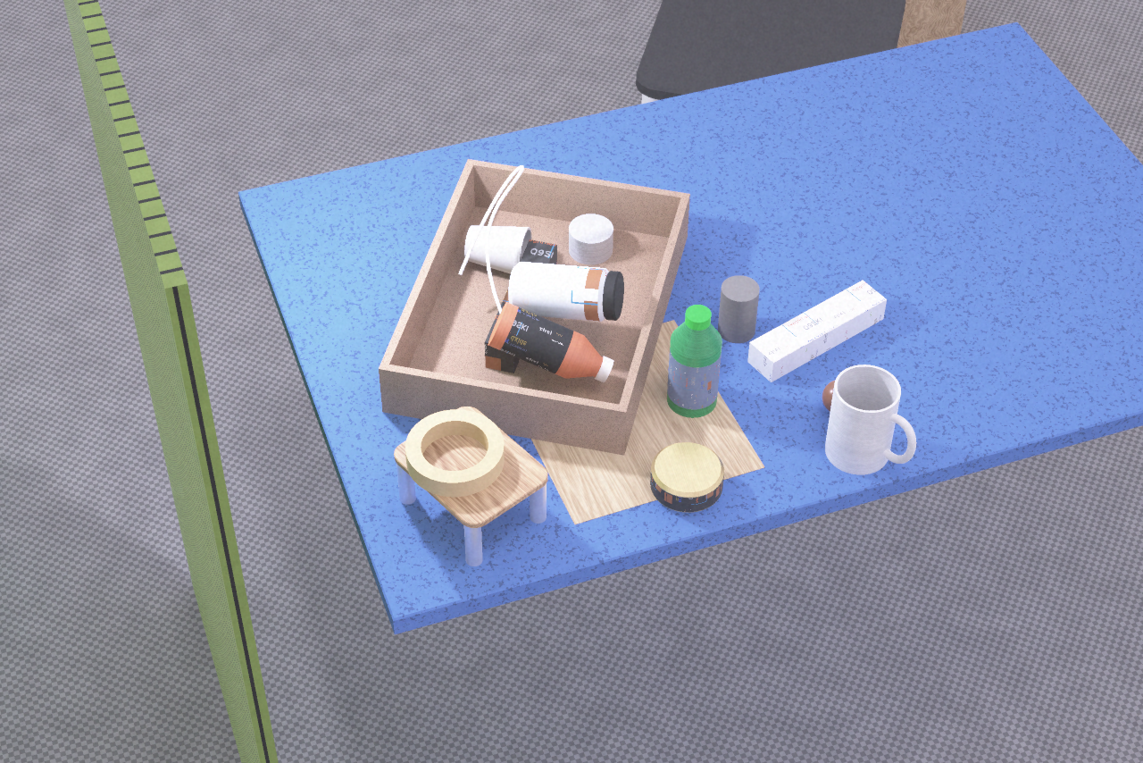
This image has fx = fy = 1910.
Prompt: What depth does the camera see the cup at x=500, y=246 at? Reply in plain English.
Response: Its depth is about 244 centimetres.

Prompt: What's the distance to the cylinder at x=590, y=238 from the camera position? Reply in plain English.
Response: About 247 centimetres from the camera.

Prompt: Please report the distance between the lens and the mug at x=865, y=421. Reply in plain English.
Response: It's about 218 centimetres away.

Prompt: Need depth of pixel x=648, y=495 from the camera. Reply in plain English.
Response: Somewhere near 222 centimetres.

